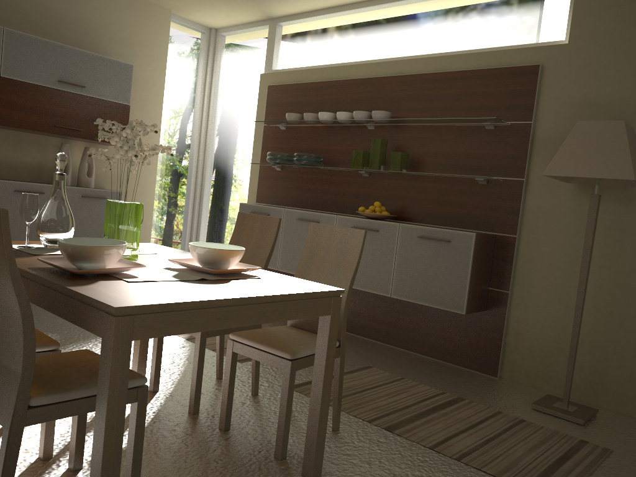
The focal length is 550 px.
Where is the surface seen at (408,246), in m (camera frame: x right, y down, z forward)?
(0.68, 0.06, 4.12)

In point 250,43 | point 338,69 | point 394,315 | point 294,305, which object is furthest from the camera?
point 250,43

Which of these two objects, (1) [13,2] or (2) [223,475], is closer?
(2) [223,475]

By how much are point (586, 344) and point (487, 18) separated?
2535 mm

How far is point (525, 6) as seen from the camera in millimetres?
4088

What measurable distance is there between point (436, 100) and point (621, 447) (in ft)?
8.91

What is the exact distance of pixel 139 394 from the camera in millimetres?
1862

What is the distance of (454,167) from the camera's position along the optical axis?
14.0ft

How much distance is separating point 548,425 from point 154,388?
224 cm

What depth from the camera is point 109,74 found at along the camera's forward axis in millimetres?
5134

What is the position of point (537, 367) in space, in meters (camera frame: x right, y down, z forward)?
(1.54, 0.90, 3.85)

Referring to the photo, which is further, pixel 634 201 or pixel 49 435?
pixel 634 201

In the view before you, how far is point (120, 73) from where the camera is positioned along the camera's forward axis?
206 inches

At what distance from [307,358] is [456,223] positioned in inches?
86.5

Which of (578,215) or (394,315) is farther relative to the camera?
(394,315)

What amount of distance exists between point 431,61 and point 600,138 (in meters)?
1.69

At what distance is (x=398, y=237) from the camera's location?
4.17 m

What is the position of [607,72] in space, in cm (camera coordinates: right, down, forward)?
(189, -109, 361)

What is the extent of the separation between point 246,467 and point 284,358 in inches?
18.5

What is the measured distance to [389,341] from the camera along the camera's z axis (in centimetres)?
462

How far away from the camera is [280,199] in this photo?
5.49m

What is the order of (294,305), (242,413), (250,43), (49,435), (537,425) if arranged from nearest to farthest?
(294,305) → (49,435) → (242,413) → (537,425) → (250,43)

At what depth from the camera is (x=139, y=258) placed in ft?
8.13
